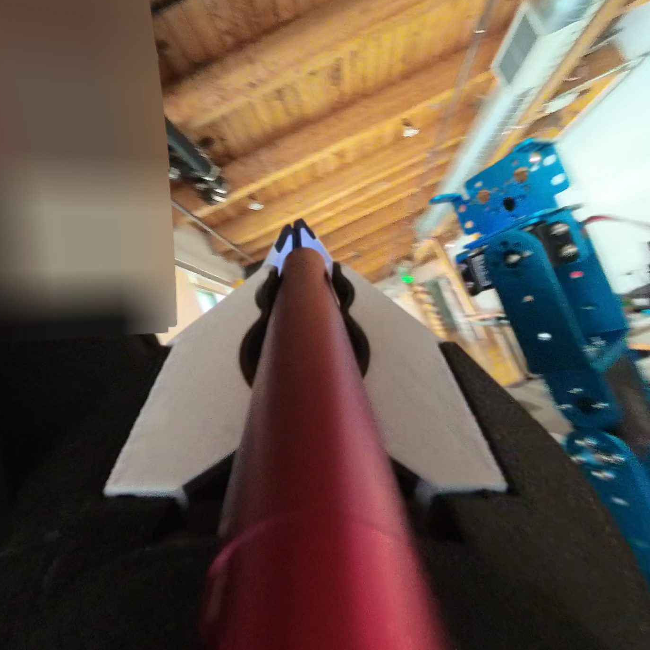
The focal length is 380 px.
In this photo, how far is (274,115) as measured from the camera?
10.619 ft

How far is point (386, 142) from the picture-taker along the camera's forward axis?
4678 millimetres

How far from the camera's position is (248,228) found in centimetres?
481.9

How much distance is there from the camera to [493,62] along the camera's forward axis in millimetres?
3257

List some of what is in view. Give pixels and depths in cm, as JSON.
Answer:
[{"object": "blue metal bracket-and-servo assembly", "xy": [568, 318], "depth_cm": 15.8}, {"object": "dark red powered screwdriver", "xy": [313, 441], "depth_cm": 6.0}]

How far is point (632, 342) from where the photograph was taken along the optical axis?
2149mm

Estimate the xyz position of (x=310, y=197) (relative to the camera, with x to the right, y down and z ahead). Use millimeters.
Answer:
(-206, -1672, 4814)

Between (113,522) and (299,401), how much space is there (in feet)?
0.111

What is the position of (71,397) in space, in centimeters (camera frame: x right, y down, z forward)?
(-18.6, 5.1, 27.2)

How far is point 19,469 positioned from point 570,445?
0.301 metres

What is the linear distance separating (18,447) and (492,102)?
14.799 feet

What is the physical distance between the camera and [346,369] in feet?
0.254

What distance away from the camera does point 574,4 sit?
244.4cm

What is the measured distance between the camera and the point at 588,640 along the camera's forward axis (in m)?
0.047
